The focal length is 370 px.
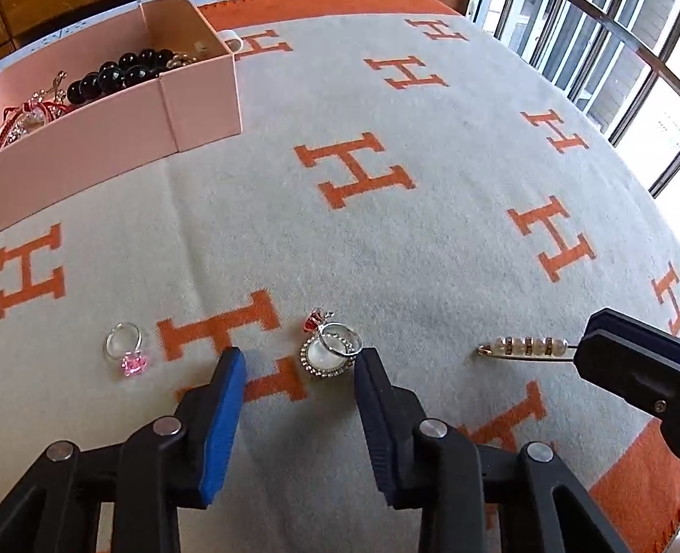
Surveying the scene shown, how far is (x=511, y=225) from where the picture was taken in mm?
172

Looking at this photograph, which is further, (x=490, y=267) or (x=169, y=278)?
(x=490, y=267)

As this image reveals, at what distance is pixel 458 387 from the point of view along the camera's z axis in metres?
0.132

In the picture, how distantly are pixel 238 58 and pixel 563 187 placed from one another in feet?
0.771

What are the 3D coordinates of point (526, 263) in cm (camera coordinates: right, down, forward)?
(9.2, -0.6, 16.3)

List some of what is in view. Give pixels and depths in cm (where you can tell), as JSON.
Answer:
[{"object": "pink-stone ring", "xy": [128, 349]}, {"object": "barred window", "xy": [652, 44]}, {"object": "pink box", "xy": [90, 144], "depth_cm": 13.5}]

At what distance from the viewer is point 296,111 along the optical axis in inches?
7.61

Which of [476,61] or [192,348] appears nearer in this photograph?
[192,348]

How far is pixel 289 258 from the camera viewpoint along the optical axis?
0.487 ft

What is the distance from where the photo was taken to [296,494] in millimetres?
107

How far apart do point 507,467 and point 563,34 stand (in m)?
1.548

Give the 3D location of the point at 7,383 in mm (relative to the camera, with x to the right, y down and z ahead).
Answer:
(-142, 49, 103)

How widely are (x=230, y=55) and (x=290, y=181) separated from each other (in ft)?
0.221

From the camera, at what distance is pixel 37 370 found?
110 millimetres

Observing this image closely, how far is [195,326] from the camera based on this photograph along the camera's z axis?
13.0 cm

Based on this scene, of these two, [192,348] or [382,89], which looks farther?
[382,89]

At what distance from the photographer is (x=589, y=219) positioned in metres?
0.185

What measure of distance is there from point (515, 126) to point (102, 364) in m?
0.273
